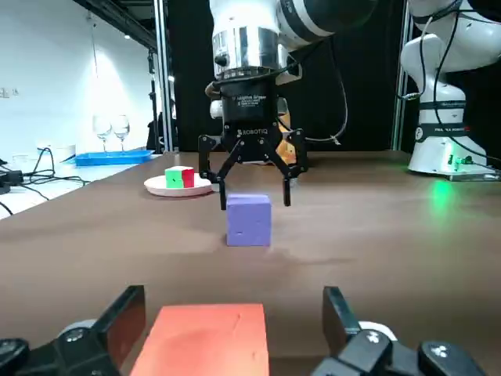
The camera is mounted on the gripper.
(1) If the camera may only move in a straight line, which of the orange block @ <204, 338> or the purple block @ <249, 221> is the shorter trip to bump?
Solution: the orange block
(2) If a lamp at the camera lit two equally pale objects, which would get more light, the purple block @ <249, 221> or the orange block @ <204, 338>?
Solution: the orange block
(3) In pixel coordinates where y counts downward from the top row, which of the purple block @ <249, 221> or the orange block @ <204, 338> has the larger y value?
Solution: the orange block
